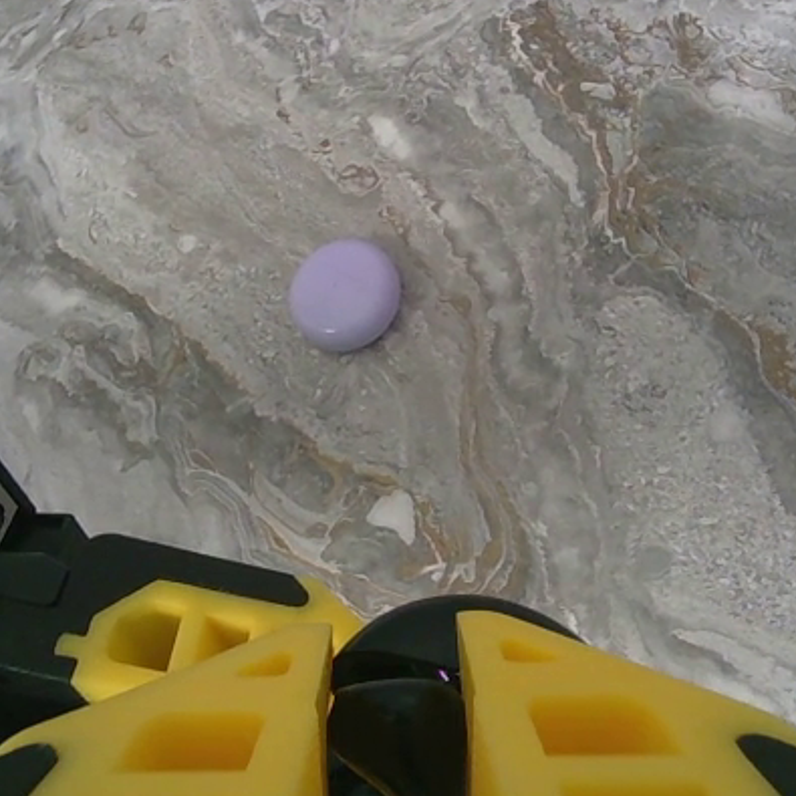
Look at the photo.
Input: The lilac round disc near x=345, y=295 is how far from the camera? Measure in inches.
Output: Estimated at 13.0in.
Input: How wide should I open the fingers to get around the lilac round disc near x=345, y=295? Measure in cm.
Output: About 4.8cm.
